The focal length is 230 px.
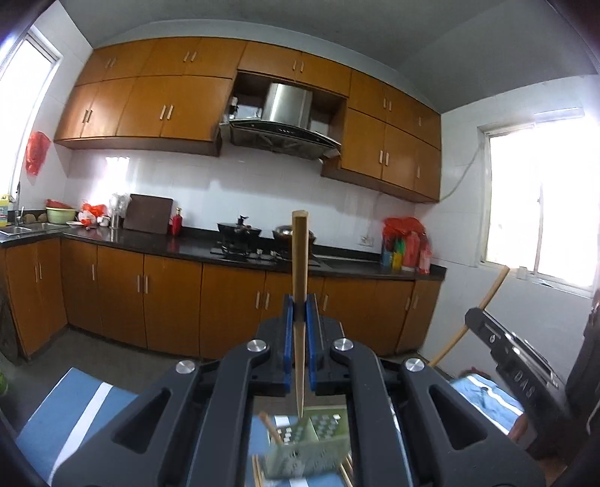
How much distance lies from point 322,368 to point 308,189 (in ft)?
6.51

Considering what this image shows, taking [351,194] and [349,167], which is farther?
[351,194]

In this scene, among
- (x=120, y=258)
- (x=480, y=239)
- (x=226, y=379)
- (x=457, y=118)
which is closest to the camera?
(x=226, y=379)

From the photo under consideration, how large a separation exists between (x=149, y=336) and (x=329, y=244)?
5.470 feet

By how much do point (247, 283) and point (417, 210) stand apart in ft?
6.35

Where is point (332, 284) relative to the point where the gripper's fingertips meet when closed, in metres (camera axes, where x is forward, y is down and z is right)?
(1.374, 0.229, 0.218)

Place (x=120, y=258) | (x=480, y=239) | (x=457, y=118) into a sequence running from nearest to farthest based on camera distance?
1. (x=120, y=258)
2. (x=480, y=239)
3. (x=457, y=118)

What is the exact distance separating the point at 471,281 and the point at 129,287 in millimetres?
2526

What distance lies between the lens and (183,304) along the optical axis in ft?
4.13

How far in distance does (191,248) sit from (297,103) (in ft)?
4.33

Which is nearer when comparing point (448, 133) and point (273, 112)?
point (273, 112)

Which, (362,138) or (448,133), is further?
(448,133)

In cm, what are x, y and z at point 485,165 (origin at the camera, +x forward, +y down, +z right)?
(143.1, -69.2, 161.4)

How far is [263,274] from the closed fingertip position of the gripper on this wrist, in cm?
127.0

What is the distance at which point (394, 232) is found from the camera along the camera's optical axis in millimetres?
2068

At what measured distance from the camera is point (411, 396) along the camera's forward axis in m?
0.05

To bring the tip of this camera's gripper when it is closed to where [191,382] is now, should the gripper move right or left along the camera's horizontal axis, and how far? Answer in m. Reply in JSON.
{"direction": "left", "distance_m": 0.034}

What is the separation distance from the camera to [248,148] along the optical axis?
5.917 ft

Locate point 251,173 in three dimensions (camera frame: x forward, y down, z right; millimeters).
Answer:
(1834, -595, -398)

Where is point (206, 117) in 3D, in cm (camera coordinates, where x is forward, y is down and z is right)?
(132.8, -88.4, -64.8)

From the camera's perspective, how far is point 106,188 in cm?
148.3

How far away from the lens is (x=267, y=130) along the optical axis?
4.609 ft

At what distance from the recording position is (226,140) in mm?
1692

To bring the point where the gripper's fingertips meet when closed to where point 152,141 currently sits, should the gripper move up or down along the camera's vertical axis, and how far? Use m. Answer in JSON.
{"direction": "up", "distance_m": 0.800}

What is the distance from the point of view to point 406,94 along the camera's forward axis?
173.4cm

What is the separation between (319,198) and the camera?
79.46 inches

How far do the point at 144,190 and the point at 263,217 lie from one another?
1083 mm
